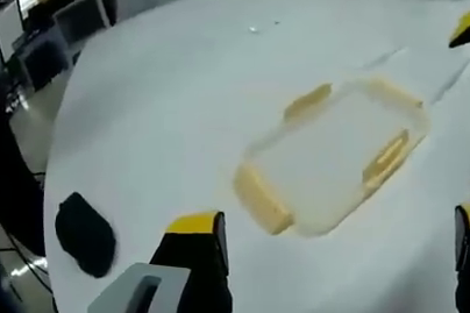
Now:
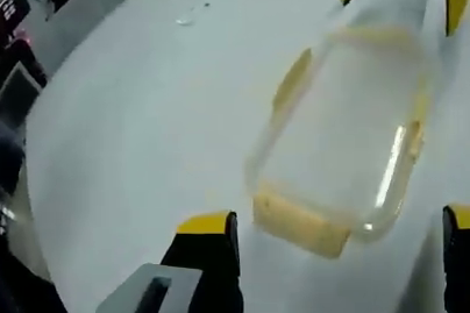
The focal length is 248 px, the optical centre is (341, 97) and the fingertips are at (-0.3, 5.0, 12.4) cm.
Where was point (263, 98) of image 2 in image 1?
[278, 106]
